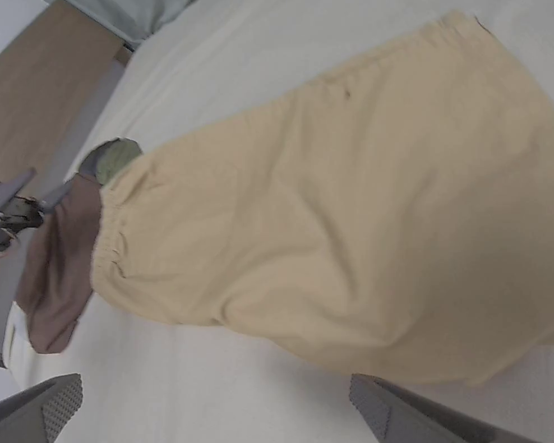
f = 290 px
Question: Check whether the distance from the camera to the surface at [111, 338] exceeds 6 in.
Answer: yes

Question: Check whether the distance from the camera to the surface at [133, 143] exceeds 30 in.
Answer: no

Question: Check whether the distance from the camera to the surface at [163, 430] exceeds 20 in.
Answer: no

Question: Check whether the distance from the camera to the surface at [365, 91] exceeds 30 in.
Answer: no

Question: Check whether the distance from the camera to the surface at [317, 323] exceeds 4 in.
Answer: yes

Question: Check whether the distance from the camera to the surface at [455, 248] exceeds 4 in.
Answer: yes

